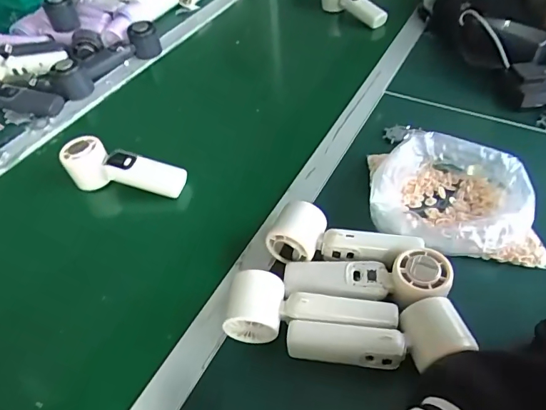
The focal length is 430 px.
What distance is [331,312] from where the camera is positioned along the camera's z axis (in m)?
0.408

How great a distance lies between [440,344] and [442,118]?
40.9 centimetres

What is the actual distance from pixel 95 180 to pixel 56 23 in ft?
1.440

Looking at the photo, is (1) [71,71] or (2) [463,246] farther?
(1) [71,71]

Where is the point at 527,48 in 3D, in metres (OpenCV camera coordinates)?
(0.448, -0.274, 0.745)

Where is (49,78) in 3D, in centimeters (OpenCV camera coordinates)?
(-37.7, -21.4, 72.9)

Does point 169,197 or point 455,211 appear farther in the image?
point 169,197

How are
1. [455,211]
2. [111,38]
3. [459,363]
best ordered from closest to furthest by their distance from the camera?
[459,363]
[455,211]
[111,38]

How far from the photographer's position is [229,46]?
1175 mm

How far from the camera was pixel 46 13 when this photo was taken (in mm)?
830

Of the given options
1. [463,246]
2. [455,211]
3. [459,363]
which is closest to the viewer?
[459,363]

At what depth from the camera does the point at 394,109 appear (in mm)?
688

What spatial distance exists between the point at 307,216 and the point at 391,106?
305 millimetres

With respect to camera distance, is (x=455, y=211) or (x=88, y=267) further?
(x=88, y=267)

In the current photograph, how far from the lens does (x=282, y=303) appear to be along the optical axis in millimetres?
422

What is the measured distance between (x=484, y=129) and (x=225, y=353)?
0.511 metres

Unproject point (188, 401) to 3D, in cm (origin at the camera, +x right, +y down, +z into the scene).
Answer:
(-7.9, 18.2, 40.0)

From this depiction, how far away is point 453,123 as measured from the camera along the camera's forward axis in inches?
26.22

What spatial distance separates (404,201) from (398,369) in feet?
0.728

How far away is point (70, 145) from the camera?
1.910 ft

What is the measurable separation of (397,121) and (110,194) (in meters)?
0.438

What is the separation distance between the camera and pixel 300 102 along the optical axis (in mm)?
1273

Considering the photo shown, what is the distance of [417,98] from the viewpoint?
0.688m
